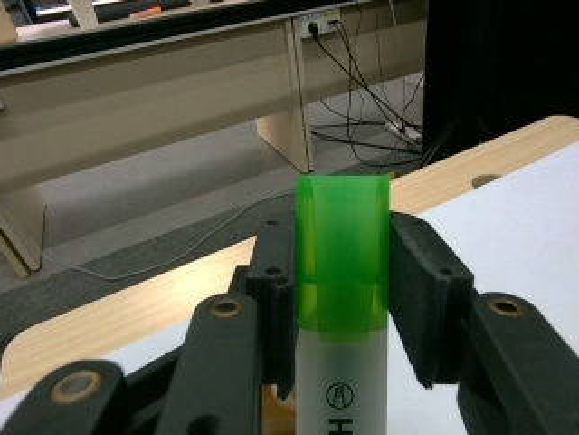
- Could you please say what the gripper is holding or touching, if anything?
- A translucent green cap on a white marker-like object.
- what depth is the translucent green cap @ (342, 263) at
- roughly 0.09 metres
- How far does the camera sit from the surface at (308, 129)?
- roughly 1.76 metres
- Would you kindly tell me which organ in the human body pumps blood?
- The heart.
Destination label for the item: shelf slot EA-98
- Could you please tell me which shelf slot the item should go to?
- The item should go to shelf slot EA-98.
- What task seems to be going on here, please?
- Gripping a marker-like object, perhaps to move or uncap it.
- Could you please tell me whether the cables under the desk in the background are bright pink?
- No, they're mostly black.
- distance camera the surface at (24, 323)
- roughly 1.34 metres
